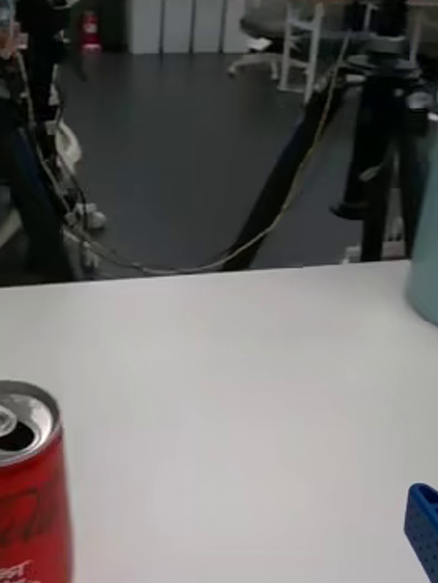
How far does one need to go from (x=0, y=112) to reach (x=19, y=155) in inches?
1.95

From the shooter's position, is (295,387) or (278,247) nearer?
(295,387)

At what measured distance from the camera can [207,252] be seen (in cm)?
265.6

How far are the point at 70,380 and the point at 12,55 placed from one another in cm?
40.9

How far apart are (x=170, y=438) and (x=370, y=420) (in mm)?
131

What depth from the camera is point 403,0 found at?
0.878 meters

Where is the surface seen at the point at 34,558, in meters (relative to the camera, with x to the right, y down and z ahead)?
(-0.077, 0.112, 0.262)

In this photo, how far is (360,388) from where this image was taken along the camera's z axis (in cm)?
46.0

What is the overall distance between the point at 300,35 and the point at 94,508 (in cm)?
568.5

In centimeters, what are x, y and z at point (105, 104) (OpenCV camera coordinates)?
(-84.2, -138.2, 484.7)

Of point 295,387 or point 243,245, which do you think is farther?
point 243,245

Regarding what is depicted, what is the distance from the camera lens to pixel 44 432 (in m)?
0.254

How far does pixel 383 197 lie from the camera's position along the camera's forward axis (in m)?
1.075

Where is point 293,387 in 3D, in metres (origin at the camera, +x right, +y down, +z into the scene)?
(0.051, 0.067, 0.457)

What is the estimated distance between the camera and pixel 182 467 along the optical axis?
377 millimetres

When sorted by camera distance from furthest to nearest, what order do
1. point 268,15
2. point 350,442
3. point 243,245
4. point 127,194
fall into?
point 268,15 → point 127,194 → point 243,245 → point 350,442

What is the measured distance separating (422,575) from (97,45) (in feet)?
22.942

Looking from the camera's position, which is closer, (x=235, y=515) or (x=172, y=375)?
(x=235, y=515)

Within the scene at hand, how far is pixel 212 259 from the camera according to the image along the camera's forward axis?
2.608 meters

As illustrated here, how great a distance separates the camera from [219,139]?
13.483 feet

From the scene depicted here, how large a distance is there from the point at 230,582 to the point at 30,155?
21.87 inches

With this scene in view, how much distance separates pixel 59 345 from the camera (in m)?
0.486

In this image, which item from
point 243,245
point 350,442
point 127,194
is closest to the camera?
point 350,442
